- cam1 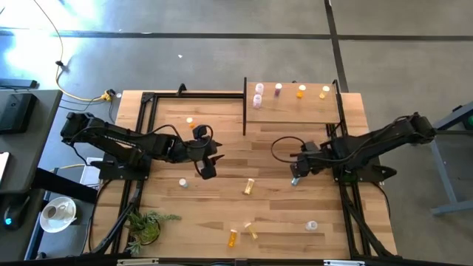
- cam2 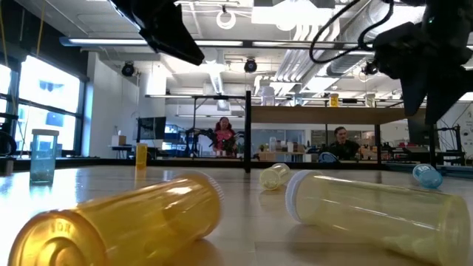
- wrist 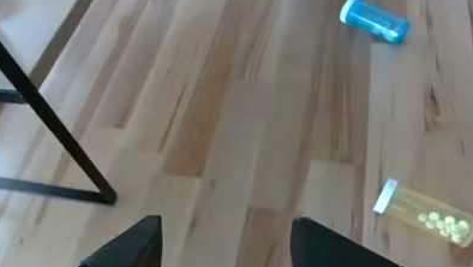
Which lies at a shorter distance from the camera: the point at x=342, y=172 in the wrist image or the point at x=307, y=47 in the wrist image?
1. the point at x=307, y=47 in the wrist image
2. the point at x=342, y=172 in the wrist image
2
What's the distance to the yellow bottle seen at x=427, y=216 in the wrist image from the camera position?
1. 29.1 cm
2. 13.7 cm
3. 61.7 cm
1
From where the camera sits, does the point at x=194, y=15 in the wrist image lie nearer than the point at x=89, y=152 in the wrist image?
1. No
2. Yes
1
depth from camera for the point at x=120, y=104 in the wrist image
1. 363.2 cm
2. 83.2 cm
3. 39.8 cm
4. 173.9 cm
3
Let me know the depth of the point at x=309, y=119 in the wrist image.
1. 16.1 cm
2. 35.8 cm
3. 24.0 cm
2
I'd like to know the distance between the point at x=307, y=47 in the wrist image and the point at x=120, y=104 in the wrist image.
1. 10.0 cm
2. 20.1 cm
2
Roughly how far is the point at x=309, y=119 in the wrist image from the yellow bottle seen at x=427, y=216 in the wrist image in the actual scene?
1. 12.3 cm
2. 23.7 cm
1
